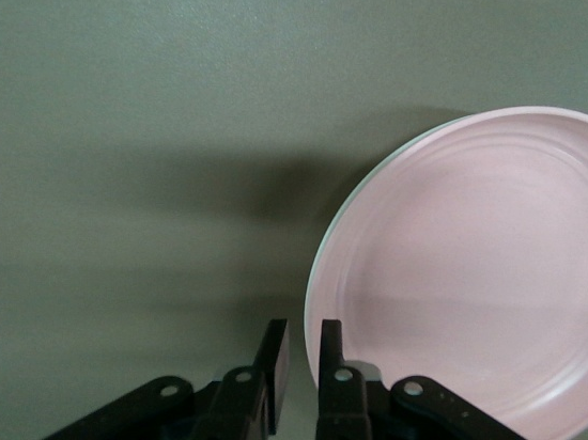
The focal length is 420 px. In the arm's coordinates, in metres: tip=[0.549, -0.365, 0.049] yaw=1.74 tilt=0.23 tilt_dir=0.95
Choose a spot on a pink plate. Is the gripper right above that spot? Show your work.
Pink plate: at (494, 263)
Going straight down, the gripper lands at: (293, 281)
Offset right in the image ≈ 0.111 m
Offset up in the image ≈ 0.002 m
Image right, in the arm's axes = (cos(yaw), sin(yaw)) = (cos(1.74), sin(1.74)) = (-0.168, 0.986)
Image up, in the arm's axes = (-sin(yaw), cos(yaw)) = (-0.986, -0.168)
Move = offset right * image right + offset up * image up = 0.111 * (-0.168, 0.986) + 0.002 * (-0.986, -0.168) = (-0.021, 0.109) m
Target = tip + move = (0.549, -0.365) + (-0.021, 0.109) = (0.528, -0.256) m
Length of the move = sqrt((-0.021)^2 + 0.109^2) = 0.111 m
Lined up (within 0.02 m)? 0.111 >= 0.02, so no
